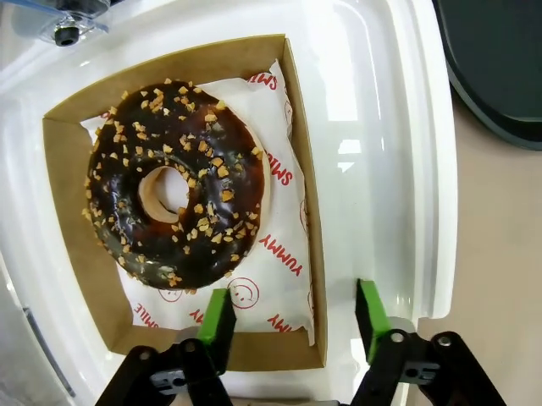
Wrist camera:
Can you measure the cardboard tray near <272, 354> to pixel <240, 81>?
~134 mm.
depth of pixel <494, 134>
~116 mm.
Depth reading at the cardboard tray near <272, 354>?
~144 mm.
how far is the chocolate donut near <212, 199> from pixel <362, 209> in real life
~70 mm.
